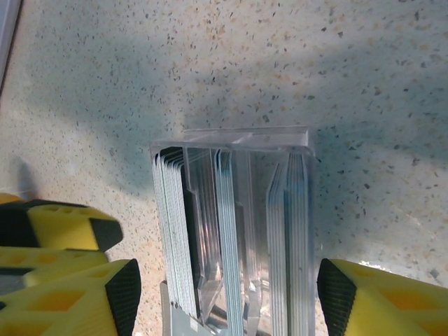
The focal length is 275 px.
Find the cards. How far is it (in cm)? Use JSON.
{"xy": [175, 231], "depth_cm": 14.0}
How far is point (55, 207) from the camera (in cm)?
19.9
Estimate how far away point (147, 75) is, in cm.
21.1
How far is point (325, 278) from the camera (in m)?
0.087
